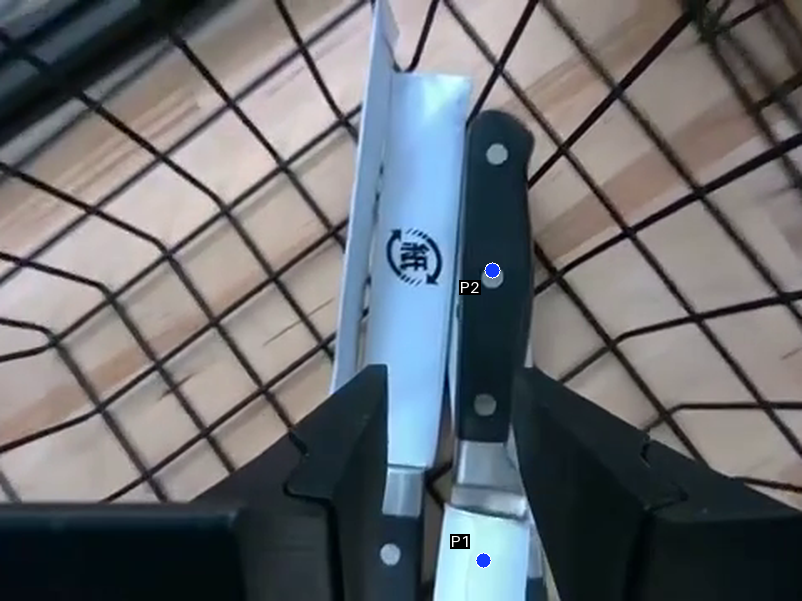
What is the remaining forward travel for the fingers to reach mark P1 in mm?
24mm

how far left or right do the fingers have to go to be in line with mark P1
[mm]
right: 14mm

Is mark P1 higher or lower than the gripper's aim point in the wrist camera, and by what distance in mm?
down: 66mm

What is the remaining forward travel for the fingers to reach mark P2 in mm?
52mm

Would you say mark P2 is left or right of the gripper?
right

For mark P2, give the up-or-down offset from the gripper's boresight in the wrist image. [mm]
up: 12mm

